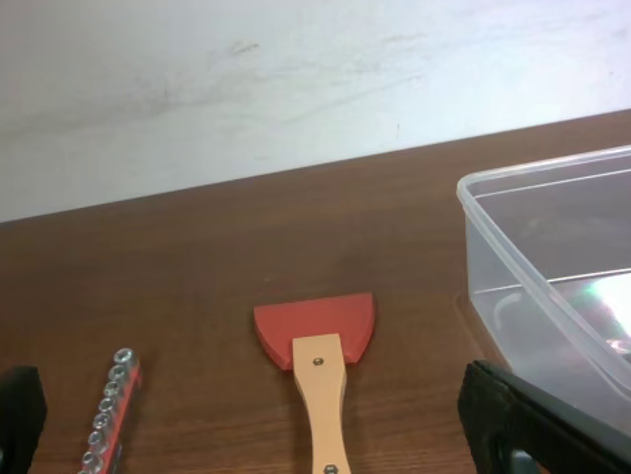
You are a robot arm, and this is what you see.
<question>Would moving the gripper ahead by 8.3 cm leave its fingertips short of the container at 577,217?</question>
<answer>Yep</answer>
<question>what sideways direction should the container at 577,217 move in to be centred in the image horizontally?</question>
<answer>left</answer>
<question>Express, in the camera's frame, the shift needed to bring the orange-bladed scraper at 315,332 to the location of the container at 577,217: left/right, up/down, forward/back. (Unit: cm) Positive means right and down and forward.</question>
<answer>+18.0, -8.5, -2.5</answer>
